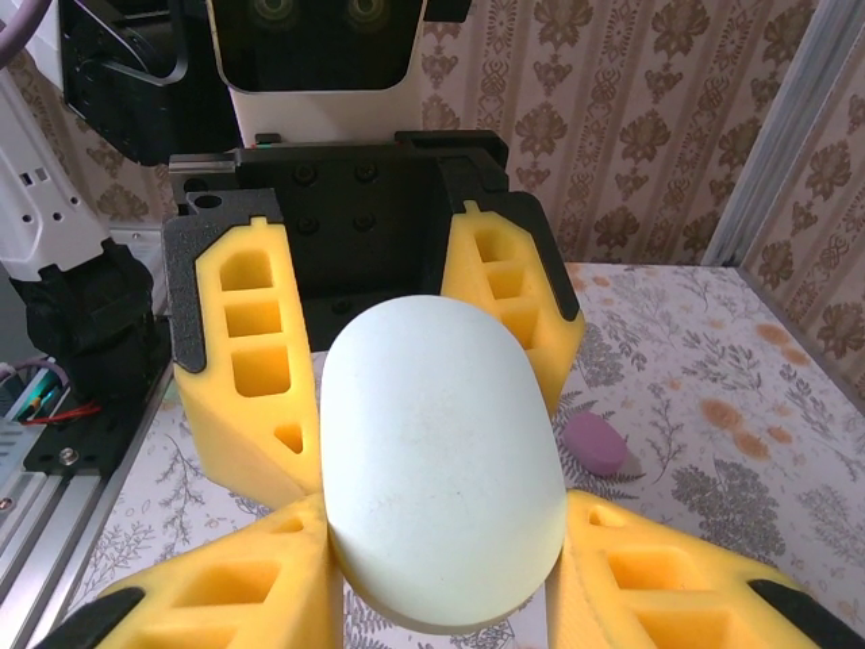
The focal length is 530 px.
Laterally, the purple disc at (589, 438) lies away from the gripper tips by 13.6 cm to the right.
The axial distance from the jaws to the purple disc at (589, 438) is 30.7 cm.
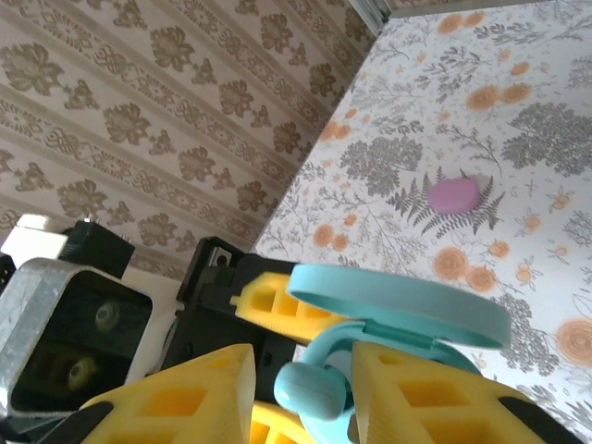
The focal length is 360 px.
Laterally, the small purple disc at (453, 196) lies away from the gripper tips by 19.1 cm to the right.
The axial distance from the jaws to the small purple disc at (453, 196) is 34.2 cm.
